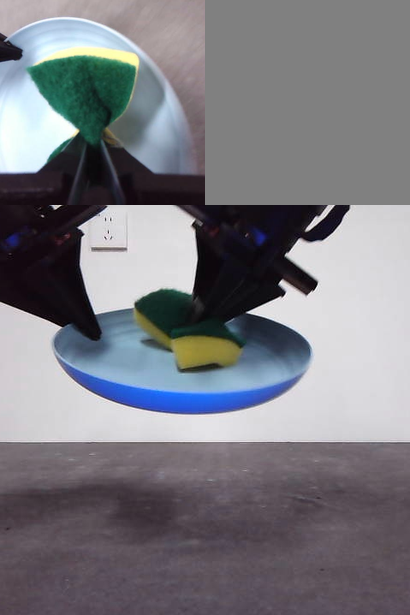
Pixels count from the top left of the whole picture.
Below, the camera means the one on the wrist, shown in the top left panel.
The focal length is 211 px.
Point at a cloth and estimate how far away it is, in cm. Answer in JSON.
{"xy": [85, 89], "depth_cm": 11.3}
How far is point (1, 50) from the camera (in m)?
0.210
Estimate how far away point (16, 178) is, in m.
0.057
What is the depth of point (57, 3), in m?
0.438
